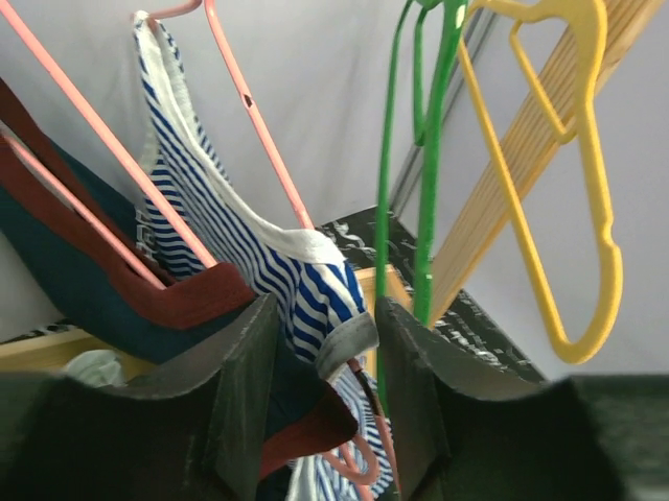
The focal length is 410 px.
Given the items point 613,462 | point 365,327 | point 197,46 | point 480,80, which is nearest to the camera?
point 613,462

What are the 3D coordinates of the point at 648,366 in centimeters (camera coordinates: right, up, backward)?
(42.4, -15.3, -54.6)

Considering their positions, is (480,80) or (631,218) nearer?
(631,218)

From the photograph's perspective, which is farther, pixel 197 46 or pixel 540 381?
pixel 540 381

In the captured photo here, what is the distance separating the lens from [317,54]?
47.2 centimetres

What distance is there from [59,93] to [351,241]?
0.49m

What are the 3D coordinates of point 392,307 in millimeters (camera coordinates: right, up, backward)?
(18, -17, -129)

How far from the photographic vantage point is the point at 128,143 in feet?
1.35

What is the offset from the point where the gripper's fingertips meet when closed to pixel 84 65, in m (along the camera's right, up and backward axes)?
(-0.210, 0.178, -0.189)

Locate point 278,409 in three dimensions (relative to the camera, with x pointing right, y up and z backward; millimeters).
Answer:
(-24, -64, -168)

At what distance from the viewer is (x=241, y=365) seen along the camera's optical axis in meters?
0.09

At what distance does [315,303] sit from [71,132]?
35.0 cm

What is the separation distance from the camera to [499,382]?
7.2 cm

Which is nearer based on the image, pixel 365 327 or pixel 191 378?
pixel 191 378

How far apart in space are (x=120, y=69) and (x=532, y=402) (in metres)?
0.42

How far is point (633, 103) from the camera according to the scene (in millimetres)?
465

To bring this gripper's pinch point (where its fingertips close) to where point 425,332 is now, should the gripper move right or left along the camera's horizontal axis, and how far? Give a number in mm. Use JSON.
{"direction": "right", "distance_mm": 25}

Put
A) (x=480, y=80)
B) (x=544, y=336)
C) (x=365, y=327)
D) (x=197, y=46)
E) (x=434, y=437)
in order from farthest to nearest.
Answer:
(x=544, y=336)
(x=480, y=80)
(x=197, y=46)
(x=365, y=327)
(x=434, y=437)

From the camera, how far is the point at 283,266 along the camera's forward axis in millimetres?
162

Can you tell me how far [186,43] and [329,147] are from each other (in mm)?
268

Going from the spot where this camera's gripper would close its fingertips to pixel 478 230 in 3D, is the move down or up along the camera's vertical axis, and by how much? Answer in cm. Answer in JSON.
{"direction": "up", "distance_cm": 4.4}

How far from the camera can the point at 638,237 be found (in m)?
0.51

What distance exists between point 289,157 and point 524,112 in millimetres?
318

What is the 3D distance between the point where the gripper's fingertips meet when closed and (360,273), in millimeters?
488

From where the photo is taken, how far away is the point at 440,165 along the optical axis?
0.72 metres

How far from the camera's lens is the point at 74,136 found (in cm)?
37.7

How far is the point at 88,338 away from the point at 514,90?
645 millimetres
